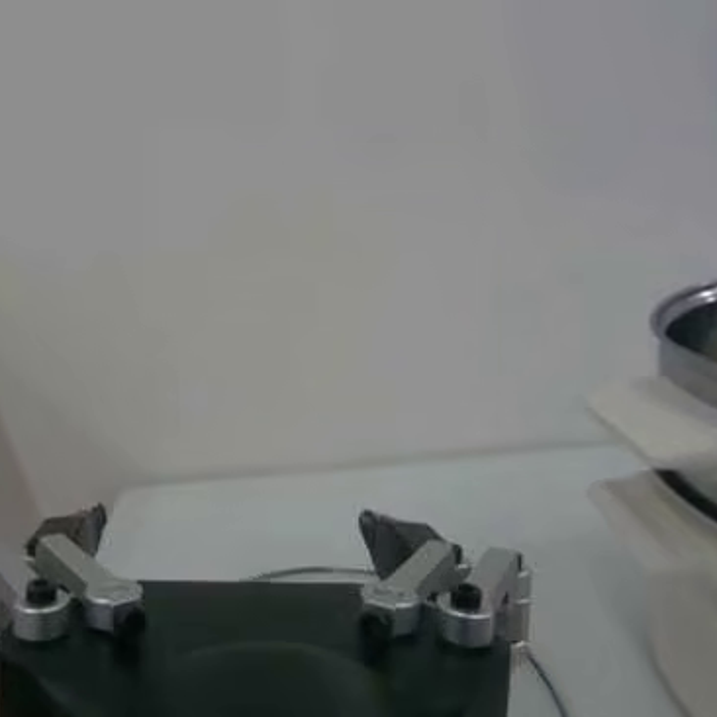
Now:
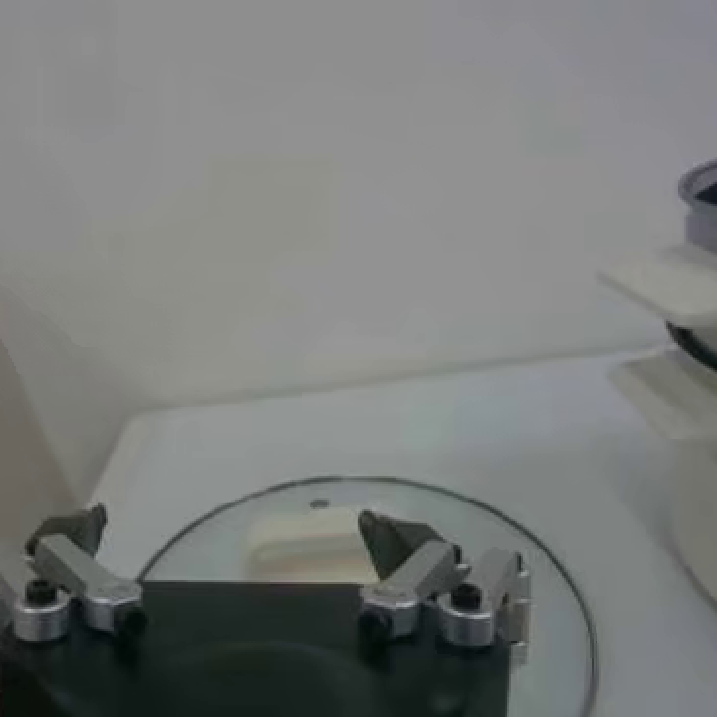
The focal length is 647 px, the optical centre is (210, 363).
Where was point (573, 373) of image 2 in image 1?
[557, 465]
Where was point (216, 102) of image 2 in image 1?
[218, 195]
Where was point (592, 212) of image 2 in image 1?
[575, 311]
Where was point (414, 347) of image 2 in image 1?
[403, 433]
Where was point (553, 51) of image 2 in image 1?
[537, 163]
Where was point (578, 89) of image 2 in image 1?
[561, 197]
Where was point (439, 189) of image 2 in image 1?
[429, 284]
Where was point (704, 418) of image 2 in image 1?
[677, 547]
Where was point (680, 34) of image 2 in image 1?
[654, 153]
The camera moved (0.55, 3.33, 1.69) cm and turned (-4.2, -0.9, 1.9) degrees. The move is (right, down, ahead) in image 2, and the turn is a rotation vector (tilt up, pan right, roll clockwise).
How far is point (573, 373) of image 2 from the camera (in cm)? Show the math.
In image 1: (557, 465)
Lens distortion: small
With the camera's turn undone = (557, 465) rotated by (4.2, 0.9, -1.9) degrees = (570, 406)
Disparity in y = 406 − 373 = 33 px
Pixels from centre = 406 − 363 = 43 px
Depth = (focal length × move down − pixels from centre × move ahead) / disparity = (647 × 3.33 − 43 × 1.69) / 33 = (2154.51 − 72.67) / 33 = 2081.84 / 33 = 63.1 cm
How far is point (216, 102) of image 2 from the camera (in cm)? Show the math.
In image 1: (218, 195)
Lens distortion: small
With the camera's turn undone = (218, 195) rotated by (4.2, 0.9, -1.9) degrees = (222, 143)
Disparity in y = 143 − 102 = 41 px
Pixels from centre = 143 − 363 = -220 px
Depth = (focal length × move down − pixels from centre × move ahead) / disparity = (647 × 3.33 − (-220) × 1.69) / 41 = (2154.51 − (-371.8)) / 41 = 2526.31 / 41 = 61.6 cm
